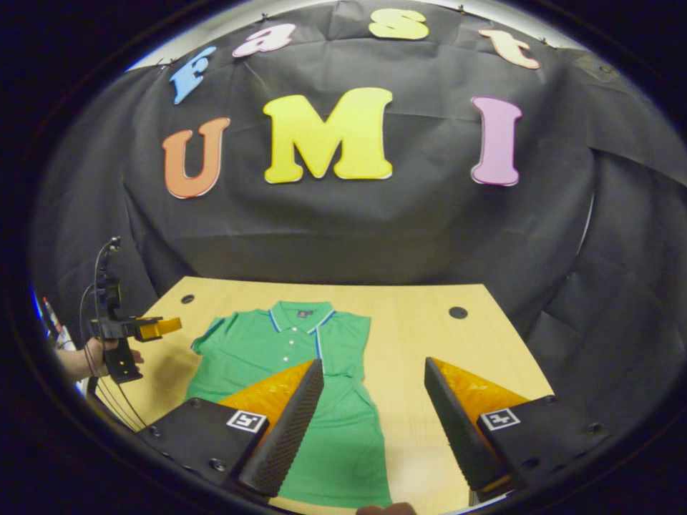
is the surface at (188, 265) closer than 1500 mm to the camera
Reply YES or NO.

YES

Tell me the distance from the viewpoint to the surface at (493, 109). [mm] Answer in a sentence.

Its depth is about 390 mm.

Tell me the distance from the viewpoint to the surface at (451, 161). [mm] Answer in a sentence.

The depth is 490 mm.

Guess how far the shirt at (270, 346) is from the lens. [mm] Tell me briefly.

Around 468 mm.

